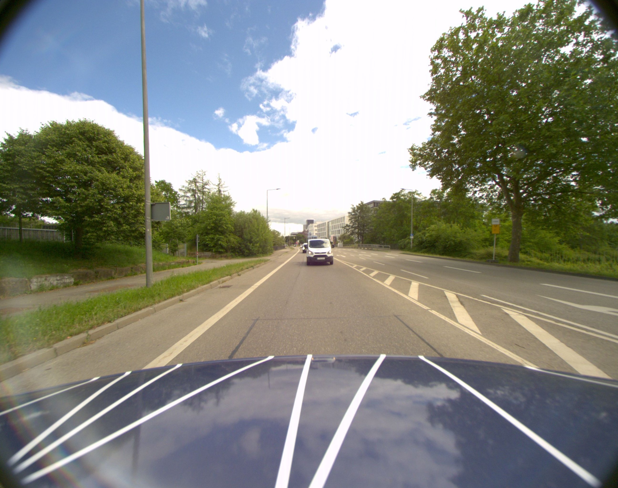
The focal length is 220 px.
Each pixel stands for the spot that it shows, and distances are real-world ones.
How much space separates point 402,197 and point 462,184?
25194 millimetres

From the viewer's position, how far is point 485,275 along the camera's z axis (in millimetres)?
10897

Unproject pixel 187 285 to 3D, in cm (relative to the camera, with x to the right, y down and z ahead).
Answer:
(-443, 142, 782)

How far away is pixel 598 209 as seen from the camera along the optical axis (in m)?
12.2

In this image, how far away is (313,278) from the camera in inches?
423

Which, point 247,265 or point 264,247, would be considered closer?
point 247,265

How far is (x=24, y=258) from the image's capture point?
10484 mm

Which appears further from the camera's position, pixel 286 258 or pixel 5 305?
pixel 286 258

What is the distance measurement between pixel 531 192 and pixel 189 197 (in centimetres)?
4503

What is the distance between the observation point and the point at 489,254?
71.8ft

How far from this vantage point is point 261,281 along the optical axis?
9.95 metres

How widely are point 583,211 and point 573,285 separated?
9942mm

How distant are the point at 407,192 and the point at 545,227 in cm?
2700

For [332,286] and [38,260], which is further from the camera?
[38,260]

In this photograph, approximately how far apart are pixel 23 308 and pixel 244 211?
90.2ft

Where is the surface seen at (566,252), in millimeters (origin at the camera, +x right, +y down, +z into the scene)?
(46358, 1050, 39199)

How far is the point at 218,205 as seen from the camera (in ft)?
96.1

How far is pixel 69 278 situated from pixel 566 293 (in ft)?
65.7

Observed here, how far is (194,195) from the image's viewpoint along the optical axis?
1584 inches

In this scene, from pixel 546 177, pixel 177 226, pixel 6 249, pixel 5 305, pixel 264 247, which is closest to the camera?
pixel 5 305

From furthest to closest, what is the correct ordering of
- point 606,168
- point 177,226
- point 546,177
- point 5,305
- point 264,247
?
point 264,247 > point 177,226 > point 546,177 > point 606,168 > point 5,305

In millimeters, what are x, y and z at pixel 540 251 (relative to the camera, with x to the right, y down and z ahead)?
(41028, 968, 38734)

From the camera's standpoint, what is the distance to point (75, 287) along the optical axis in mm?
10634
